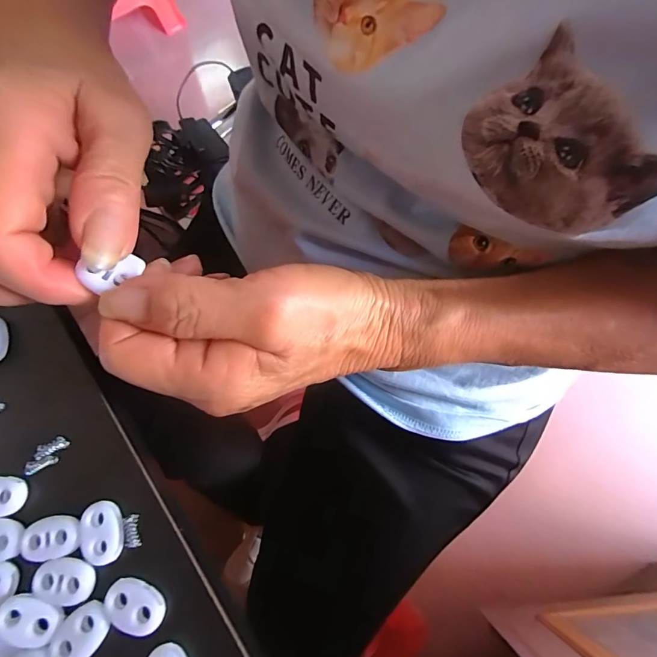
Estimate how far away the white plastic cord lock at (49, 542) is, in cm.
16.2
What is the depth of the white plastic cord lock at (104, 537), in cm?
16.3
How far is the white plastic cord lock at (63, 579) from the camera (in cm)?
15.8
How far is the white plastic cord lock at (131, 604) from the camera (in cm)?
15.5
